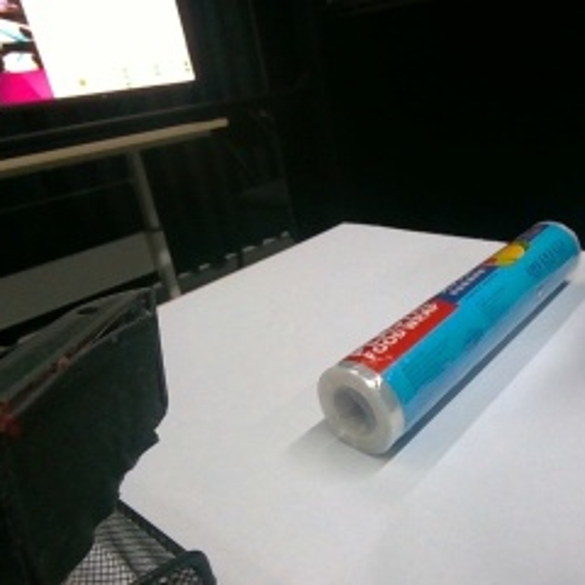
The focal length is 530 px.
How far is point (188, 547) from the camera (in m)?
0.273
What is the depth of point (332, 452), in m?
0.329
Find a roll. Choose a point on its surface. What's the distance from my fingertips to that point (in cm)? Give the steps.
Where the fingertips would meet: pixel (421, 323), depth: about 11.2 cm
Roll: pixel (393, 379), depth: about 30.3 cm
Ahead = object depth - fingertip depth = 30.3 - 11.2 = 19.1 cm
Right of the fingertips: about 0.3 cm
Down from the fingertips: about 4.4 cm
Total distance = sqrt(ahead^2 + right^2 + down^2) = sqrt(19.1^2 + 0.3^2 + 4.4^2) = 19.6 cm
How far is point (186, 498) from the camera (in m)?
0.307
